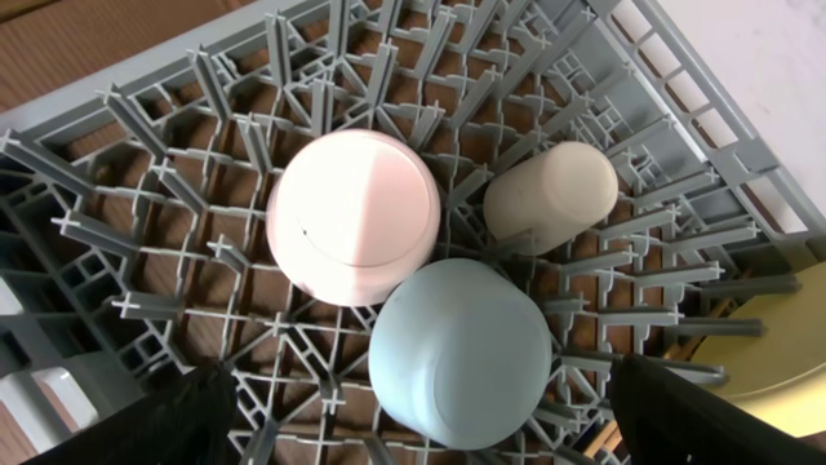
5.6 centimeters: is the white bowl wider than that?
yes
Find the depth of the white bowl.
24.8 centimeters
